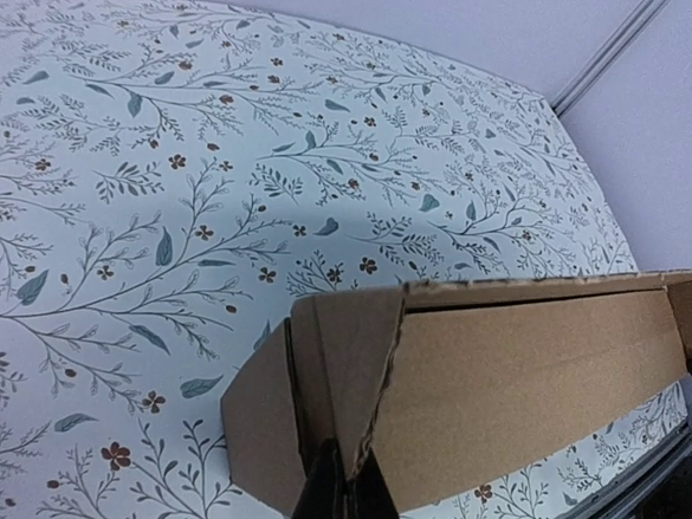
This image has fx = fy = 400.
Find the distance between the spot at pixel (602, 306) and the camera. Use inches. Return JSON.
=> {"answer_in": 6.6}
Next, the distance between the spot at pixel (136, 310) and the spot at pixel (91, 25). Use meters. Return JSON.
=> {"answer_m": 0.390}
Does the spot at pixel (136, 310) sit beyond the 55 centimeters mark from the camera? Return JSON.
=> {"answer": false}
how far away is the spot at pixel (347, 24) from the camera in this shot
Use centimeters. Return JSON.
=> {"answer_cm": 57.2}
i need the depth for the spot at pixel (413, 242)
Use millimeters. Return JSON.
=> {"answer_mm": 396}
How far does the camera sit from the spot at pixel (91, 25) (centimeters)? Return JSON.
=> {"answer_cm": 38.0}
